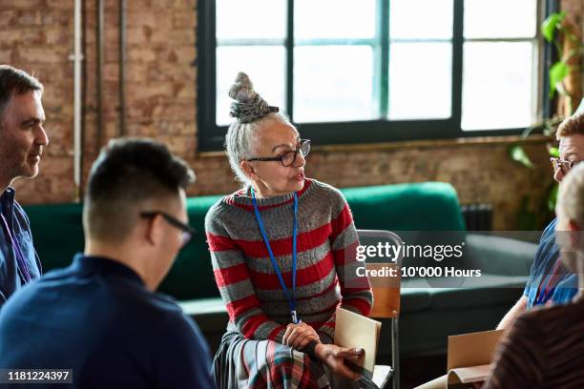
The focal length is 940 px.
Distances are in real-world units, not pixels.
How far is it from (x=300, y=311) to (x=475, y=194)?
3.33m

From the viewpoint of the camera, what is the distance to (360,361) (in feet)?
8.72

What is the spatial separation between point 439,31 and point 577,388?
442 centimetres

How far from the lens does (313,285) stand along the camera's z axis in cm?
298

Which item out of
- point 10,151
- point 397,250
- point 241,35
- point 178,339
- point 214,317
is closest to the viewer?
point 178,339

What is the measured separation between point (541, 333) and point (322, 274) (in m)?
1.33

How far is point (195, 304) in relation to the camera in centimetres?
462

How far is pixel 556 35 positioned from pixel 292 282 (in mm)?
3877

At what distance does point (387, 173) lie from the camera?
230 inches

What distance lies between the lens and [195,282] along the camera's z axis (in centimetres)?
481

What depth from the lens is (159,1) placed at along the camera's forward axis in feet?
16.8

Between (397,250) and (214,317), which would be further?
(214,317)

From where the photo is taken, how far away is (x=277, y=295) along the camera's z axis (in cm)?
297

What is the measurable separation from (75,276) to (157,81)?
3.51 metres

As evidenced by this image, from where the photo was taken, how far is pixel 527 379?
1.72 metres

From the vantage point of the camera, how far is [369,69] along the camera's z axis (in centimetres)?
583

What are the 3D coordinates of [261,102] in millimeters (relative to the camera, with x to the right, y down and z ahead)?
(-97, -297, 3025)

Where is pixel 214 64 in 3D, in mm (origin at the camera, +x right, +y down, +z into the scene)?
(-442, -741, 5336)

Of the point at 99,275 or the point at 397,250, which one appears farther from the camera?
the point at 397,250

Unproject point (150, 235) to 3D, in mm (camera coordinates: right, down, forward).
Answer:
(-269, 79, 1779)

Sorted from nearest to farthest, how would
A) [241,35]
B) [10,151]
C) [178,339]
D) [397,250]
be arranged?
[178,339], [10,151], [397,250], [241,35]

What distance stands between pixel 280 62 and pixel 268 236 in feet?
9.13

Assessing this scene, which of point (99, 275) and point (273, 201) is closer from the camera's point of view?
point (99, 275)
